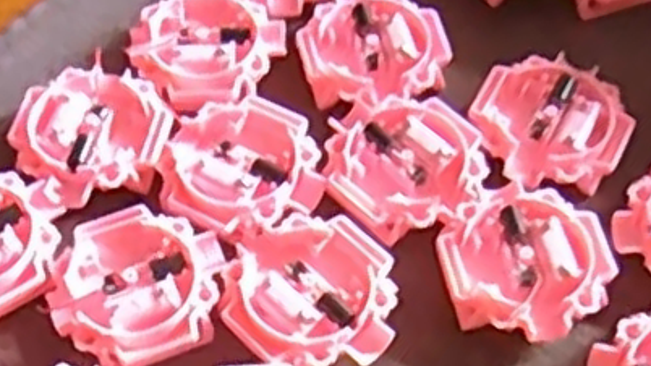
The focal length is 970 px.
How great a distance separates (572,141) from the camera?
33.5 cm

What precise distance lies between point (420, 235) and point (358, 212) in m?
0.022

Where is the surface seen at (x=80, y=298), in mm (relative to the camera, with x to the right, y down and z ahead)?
(-77, 36, 301)

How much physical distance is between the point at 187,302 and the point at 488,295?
0.093 meters

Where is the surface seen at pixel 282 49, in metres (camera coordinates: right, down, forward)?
(-0.016, -0.049, 0.365)

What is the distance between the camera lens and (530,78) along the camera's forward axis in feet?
1.159

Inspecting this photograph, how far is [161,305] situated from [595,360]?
133 millimetres

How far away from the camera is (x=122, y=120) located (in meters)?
0.343

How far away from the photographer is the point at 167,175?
12.80 inches

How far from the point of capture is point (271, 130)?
13.33 inches

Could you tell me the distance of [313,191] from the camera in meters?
0.328

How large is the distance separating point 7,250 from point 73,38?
0.105 m

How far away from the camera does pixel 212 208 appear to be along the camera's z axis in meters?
0.318

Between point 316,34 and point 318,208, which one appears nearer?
point 318,208

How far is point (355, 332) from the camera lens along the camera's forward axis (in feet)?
0.971

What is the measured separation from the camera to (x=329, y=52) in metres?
0.361

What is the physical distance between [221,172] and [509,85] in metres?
0.108

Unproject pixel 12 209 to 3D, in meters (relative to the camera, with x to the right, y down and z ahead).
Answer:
(-0.102, 0.009, 0.315)

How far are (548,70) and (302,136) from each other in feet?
0.302
